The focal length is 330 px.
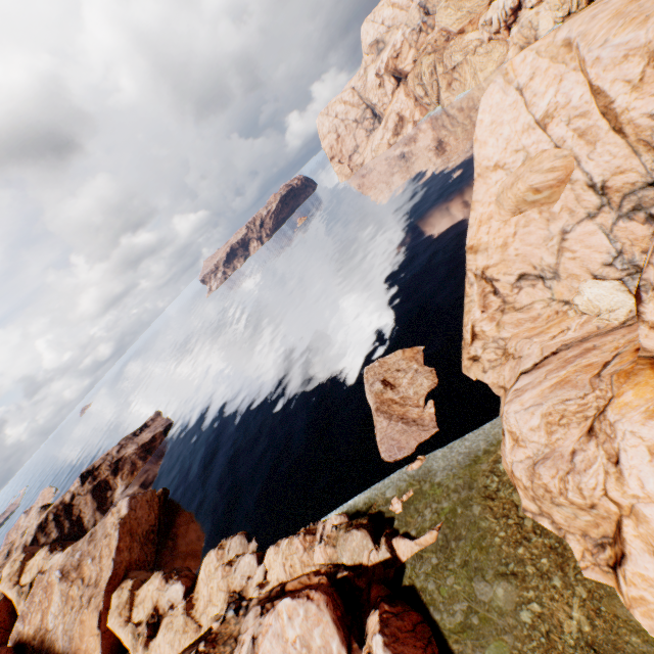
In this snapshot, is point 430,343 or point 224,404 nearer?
point 430,343

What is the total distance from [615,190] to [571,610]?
22.4 metres

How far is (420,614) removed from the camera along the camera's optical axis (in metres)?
19.1

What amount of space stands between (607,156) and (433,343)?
23512mm

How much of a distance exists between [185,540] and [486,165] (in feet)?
195

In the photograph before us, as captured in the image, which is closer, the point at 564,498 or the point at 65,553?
the point at 564,498

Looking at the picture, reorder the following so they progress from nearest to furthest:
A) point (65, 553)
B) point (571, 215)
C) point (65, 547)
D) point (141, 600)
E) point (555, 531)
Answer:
point (555, 531) → point (571, 215) → point (141, 600) → point (65, 553) → point (65, 547)

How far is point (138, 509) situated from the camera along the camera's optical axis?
169 feet

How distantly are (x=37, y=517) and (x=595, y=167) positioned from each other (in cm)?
11609

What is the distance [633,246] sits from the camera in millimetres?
19922

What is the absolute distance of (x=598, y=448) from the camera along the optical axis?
583 inches

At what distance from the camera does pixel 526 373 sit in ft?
77.0

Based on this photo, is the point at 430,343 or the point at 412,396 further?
the point at 430,343

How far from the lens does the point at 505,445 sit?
2152 centimetres

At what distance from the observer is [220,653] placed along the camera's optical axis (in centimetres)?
2070

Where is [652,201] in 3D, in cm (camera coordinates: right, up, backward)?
(1784, 686, -1792)

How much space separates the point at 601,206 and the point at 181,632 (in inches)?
1928

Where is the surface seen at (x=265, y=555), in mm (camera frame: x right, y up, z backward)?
(-6635, -24511, -35094)

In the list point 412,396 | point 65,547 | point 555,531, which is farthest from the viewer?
point 65,547

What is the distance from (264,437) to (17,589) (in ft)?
184

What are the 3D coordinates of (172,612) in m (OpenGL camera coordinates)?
(-16.97, -31.31, -35.84)

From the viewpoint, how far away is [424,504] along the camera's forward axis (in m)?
25.3

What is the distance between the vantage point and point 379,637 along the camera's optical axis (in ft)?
58.2
